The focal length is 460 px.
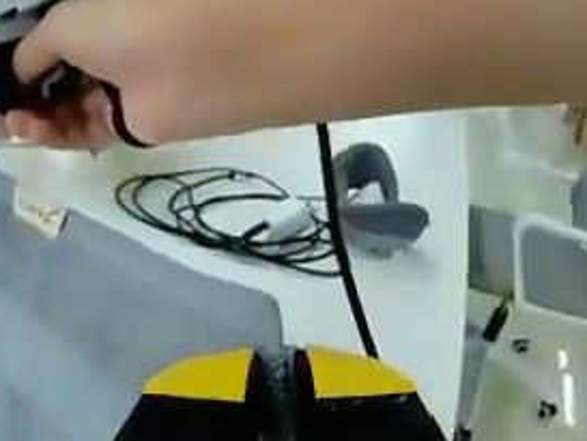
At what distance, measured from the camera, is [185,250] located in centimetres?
50.2

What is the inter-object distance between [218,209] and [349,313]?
24.4 centimetres

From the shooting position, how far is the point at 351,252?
21.77 inches

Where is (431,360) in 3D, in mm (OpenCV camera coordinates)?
(124, 131, 392)

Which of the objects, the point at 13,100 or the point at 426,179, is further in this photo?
the point at 426,179

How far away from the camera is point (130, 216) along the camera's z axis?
1.779 ft

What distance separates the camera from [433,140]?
1.119 m

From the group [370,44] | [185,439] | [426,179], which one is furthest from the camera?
[426,179]

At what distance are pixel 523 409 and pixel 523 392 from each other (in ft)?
0.285

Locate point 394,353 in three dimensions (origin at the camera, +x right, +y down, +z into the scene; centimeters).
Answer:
(9.0, 12.3, 39.6)

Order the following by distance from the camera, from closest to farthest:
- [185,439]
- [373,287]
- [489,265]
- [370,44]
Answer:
[185,439] < [370,44] < [373,287] < [489,265]

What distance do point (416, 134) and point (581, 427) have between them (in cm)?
120.0

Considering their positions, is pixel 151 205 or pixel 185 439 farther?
pixel 151 205

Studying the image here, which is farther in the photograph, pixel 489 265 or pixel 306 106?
pixel 489 265

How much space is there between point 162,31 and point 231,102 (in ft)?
0.096

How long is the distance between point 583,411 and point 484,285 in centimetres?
80.8

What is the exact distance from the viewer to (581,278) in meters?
1.112

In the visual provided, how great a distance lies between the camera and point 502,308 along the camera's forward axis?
130.7 cm

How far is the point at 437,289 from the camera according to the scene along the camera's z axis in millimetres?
500

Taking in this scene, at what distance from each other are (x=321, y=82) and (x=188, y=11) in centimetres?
4.3

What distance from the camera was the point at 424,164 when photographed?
36.49 inches

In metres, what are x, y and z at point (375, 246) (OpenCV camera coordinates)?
(0.098, 0.032, 0.546)

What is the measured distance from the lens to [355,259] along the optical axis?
0.542m
